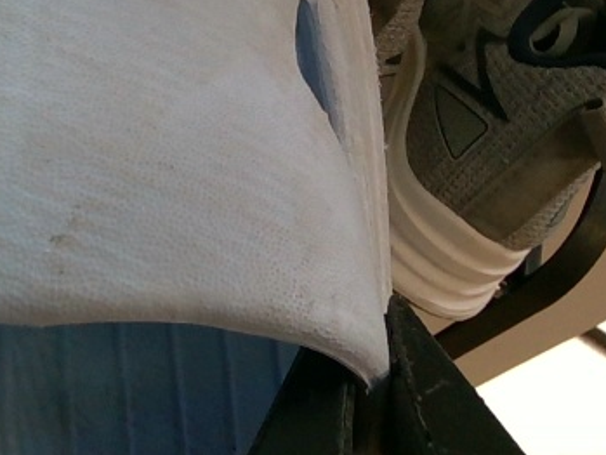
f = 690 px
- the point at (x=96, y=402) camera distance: 12.5 centimetres.
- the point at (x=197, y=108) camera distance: 7.1 centimetres.
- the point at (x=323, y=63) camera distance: 9.3 centimetres.
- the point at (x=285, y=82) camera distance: 8.1 centimetres.
